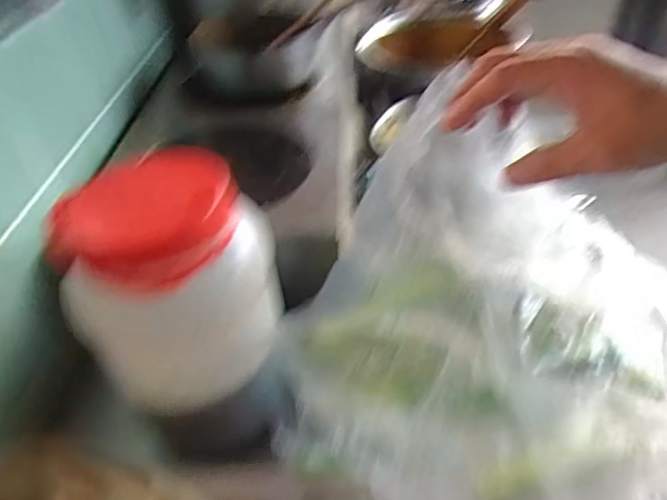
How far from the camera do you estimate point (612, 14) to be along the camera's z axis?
142.2 cm

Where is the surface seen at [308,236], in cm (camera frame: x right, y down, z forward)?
(-2.8, -1.5, 57.1)

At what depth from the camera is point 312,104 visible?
2.665 feet

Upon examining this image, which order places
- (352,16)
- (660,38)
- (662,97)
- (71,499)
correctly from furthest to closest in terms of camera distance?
1. (660,38)
2. (352,16)
3. (71,499)
4. (662,97)

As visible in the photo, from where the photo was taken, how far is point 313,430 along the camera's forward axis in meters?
0.515

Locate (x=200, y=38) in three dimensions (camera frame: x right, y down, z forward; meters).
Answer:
(-0.206, -0.328, 0.820)

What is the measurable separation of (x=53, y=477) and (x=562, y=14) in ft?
4.876

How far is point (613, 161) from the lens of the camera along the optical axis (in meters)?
0.305

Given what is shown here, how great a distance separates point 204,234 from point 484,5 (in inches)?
35.67

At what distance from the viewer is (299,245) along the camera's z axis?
1.835 feet

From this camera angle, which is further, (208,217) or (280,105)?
(280,105)

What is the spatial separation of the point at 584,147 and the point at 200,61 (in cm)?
67.9

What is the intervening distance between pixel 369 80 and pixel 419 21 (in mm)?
220

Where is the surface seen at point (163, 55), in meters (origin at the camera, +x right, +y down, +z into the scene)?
(-0.266, -0.304, 0.827)

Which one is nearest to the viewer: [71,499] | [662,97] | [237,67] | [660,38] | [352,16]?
[662,97]

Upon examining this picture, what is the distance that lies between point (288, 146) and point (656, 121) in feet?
1.835

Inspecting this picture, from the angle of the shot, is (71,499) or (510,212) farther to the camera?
(510,212)

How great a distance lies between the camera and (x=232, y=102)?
813mm

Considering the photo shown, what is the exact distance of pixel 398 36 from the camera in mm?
1063

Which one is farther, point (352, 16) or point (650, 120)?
point (352, 16)

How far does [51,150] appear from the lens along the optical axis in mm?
689

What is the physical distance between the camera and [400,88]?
1037 millimetres

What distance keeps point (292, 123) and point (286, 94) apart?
0.065 m
